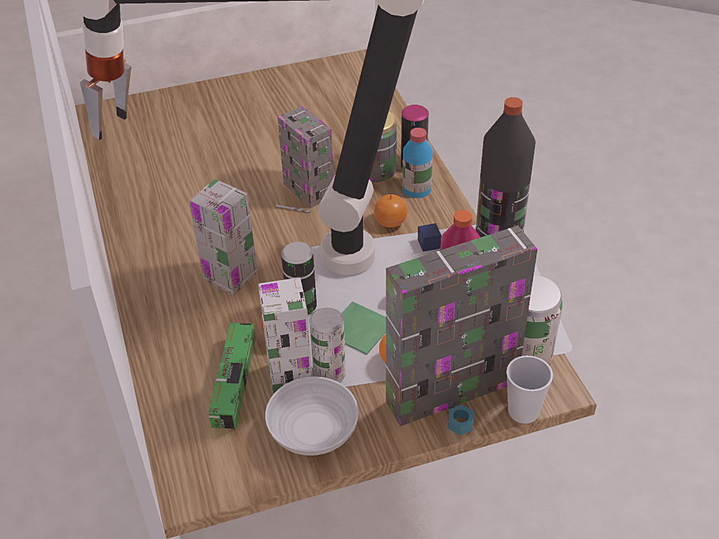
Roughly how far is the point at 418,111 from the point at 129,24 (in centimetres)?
66.4

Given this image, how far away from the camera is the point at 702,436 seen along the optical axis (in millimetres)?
2355

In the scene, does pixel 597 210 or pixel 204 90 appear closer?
pixel 204 90

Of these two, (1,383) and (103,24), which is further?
(1,383)

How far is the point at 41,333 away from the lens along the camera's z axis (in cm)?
263.2

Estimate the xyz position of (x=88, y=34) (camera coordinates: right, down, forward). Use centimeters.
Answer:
(-43.6, -37.8, 158.1)

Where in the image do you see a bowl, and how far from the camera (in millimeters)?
[312, 415], 1545 millimeters

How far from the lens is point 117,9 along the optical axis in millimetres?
1566

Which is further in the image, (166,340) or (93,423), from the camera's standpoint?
(93,423)

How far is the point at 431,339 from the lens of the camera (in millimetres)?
1416

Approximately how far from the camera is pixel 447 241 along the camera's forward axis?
1.631m

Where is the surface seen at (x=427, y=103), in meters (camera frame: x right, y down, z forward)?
(0.234, -0.568, 3.362)

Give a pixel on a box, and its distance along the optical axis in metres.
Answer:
(286, 330), 1.479 metres

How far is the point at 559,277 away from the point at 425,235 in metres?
1.055

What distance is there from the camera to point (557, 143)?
3.188 metres

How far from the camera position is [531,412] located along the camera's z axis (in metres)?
1.506

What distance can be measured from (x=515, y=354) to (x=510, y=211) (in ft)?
0.991

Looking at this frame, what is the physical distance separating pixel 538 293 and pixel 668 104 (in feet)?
6.725

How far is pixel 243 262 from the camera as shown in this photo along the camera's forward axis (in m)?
1.727
